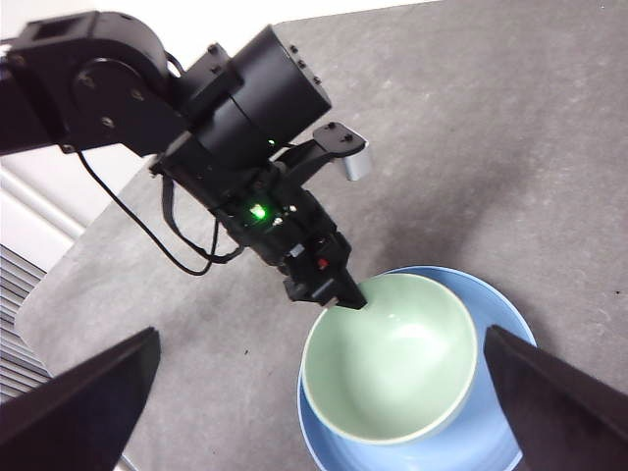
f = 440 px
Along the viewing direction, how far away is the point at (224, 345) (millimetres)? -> 490 millimetres
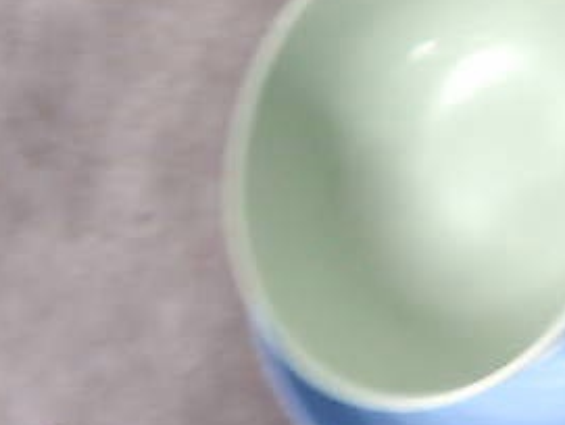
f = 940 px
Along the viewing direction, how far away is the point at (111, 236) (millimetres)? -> 430 millimetres
